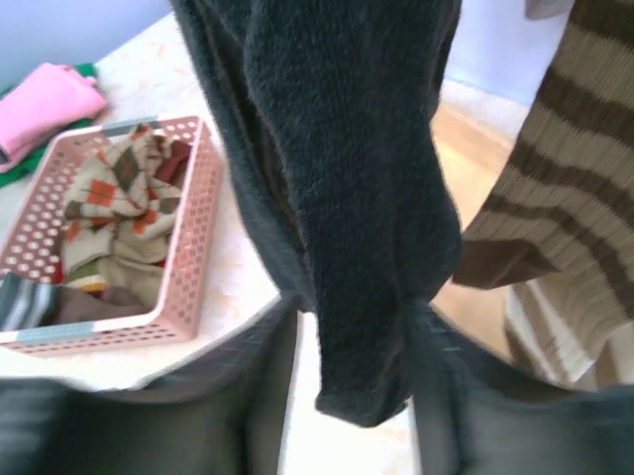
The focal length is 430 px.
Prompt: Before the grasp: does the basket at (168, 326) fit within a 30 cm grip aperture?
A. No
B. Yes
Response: B

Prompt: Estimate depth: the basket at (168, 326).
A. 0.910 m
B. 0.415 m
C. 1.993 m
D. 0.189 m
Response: B

